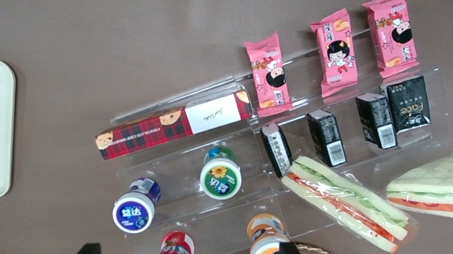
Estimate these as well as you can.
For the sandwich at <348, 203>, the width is 2.0 in.
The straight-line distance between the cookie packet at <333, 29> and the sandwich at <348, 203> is 10.3 in.
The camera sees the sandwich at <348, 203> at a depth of 13.9 in.
